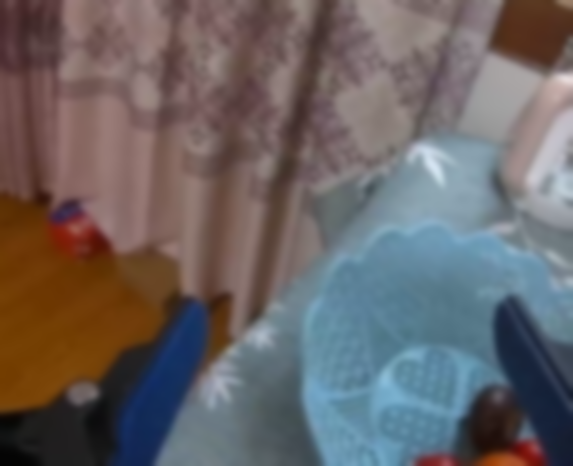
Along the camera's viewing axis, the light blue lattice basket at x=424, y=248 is 26.2 cm out.
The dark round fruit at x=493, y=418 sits 19.9 cm from the camera.
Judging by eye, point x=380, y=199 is 39.4 cm from the camera.
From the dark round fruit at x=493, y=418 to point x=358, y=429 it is 7.2 cm.
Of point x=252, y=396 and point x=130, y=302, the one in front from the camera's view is point x=252, y=396.
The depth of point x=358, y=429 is 21.0 cm.
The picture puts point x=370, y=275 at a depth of 24.4 cm.
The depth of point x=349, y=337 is 23.2 cm.
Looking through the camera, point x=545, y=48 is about 52.6 cm away.
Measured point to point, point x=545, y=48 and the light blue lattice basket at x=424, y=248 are 48.4 cm apart.
